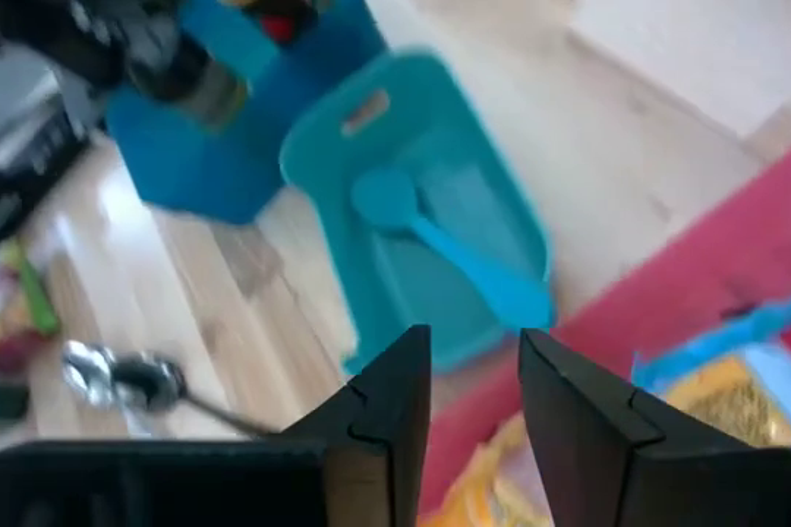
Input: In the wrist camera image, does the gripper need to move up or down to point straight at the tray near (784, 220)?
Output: up
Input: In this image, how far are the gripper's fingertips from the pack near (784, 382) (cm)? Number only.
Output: 10.6
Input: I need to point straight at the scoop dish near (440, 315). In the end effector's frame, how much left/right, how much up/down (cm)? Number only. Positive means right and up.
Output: [-0.7, -5.9]
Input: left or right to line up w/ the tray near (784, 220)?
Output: right
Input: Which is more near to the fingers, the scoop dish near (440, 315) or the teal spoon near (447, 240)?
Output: teal spoon
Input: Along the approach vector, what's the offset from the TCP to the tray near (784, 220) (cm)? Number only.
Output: 6.6
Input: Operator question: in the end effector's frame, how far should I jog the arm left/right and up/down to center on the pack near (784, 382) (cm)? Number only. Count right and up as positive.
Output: [9.8, -2.9]
